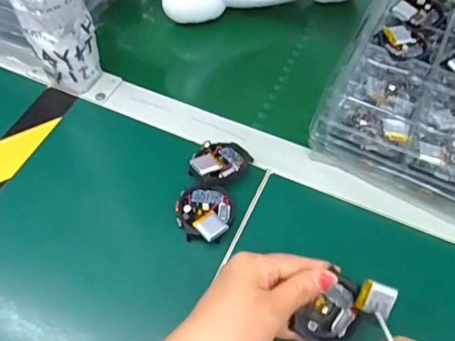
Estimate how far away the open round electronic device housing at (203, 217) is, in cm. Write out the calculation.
Edges: (175, 213), (233, 213)
Real size ~ 4.9 cm
Apparent size = 233 - 175 = 58 px
Focal length ~ 440 px
Distance from the camera = focal length * real size / apparent size = 440 * 4.9 / 58 = 37.2 cm
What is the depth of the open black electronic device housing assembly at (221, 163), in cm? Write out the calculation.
Edges: (188, 163), (252, 163)
Real size ~ 5.8 cm
Apparent size = 252 - 188 = 64 px
Distance from the camera = focal length * real size / apparent size = 440 * 5.8 / 64 = 39.9 cm
